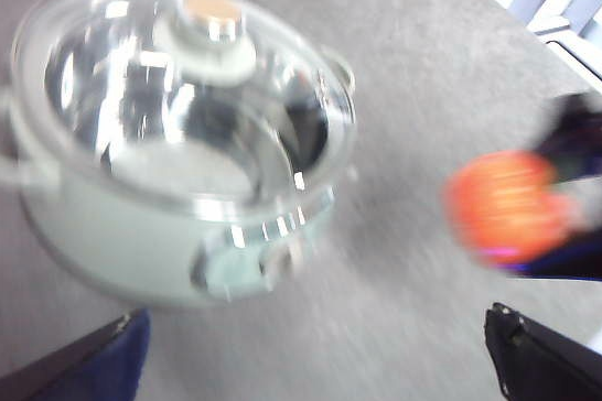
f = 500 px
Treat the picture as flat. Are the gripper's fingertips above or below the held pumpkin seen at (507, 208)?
In the picture, the gripper's fingertips are below the held pumpkin seen at (507, 208).
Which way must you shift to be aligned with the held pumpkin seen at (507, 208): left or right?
For the held pumpkin seen at (507, 208), it's right.
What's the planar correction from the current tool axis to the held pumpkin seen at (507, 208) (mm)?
Move 106 millimetres right and 21 millimetres down.
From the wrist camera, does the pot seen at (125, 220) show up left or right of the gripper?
Hmm, left.
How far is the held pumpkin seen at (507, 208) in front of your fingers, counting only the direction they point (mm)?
About 153 millimetres, forward only.
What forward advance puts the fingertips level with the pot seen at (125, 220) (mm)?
Looks like 179 millimetres.
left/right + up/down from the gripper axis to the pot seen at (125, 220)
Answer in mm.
It's 122 millimetres left and 38 millimetres down.
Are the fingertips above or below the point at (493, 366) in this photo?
The fingertips appear above the point at (493, 366) in the photo.
